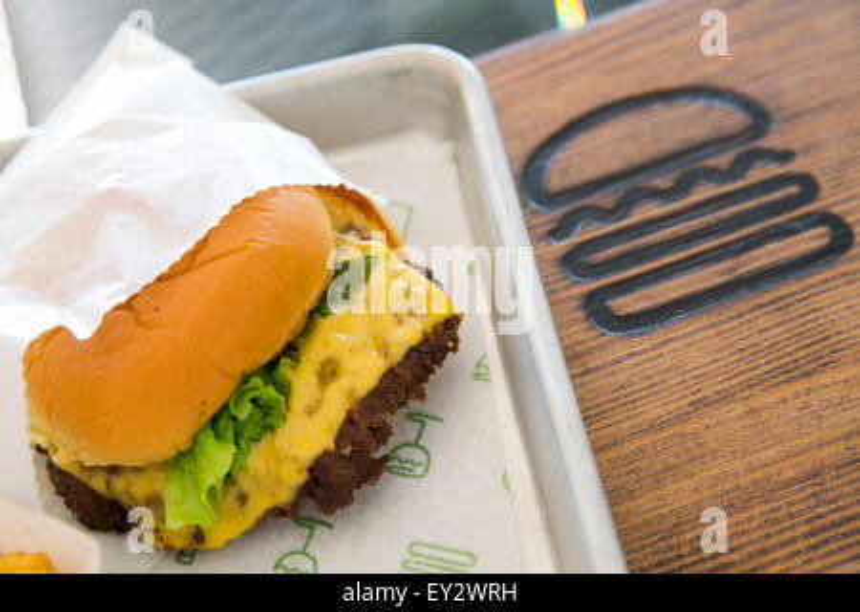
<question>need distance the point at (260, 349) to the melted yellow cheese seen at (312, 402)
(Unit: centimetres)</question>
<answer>2.1 centimetres</answer>
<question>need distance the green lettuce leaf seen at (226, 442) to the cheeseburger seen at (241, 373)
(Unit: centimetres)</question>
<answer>1.8 centimetres</answer>
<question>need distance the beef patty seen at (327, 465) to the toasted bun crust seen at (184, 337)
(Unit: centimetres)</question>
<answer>5.0 centimetres</answer>
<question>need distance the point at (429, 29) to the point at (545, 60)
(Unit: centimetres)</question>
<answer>4.4 centimetres</answer>
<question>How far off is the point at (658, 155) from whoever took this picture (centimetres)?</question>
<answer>40.6 centimetres</answer>
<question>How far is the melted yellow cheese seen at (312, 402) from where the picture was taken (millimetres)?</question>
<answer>316 millimetres</answer>
